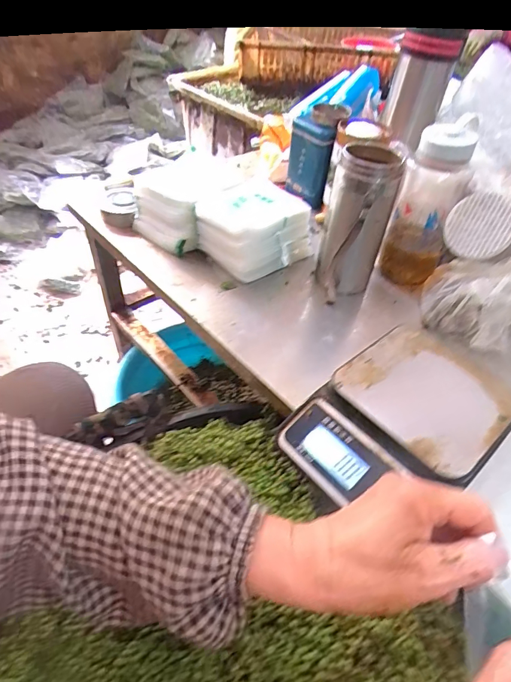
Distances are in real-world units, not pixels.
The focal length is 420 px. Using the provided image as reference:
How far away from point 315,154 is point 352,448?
21.43 inches

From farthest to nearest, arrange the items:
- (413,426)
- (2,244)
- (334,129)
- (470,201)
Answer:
(2,244)
(334,129)
(470,201)
(413,426)

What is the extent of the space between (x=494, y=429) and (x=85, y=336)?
3.449ft

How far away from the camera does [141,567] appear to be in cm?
22.3

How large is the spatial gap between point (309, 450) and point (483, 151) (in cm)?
60.6

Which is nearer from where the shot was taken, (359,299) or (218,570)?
(218,570)

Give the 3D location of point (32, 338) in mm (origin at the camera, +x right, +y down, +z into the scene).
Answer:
(-648, -6, 1211)

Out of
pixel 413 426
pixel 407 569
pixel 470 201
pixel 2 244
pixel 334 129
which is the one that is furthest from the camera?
pixel 2 244

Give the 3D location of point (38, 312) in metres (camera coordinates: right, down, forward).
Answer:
(-0.615, -0.081, 1.180)

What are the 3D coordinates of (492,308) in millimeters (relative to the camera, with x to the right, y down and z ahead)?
(288, -40, 505)

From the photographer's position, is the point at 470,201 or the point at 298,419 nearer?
the point at 298,419

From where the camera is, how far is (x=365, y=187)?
0.497 meters

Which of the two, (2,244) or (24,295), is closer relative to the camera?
(24,295)

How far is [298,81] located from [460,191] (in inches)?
42.41

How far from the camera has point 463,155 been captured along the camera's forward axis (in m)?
0.526

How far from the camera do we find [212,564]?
0.707 feet

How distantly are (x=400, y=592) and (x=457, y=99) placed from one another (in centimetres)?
79.6

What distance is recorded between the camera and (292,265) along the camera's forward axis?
0.639 m

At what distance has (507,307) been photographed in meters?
0.498

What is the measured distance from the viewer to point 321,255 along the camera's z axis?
1.966 feet

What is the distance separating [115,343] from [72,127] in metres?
1.073

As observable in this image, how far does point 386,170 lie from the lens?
0.489 m

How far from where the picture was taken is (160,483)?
0.815 feet
